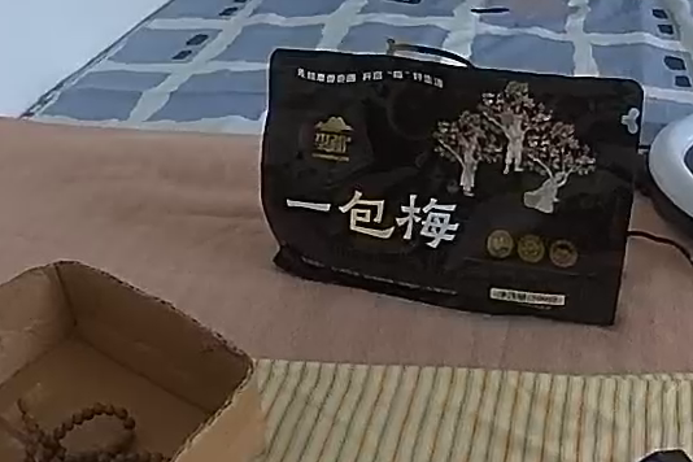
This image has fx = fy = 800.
> Please work out how wide the black snack bag is. No need to be exact.
15 centimeters
> Depth reading at the cardboard box? No need to be exact.
49 centimeters
> What's the depth to the black snack bag? No need to be exact.
49 centimeters
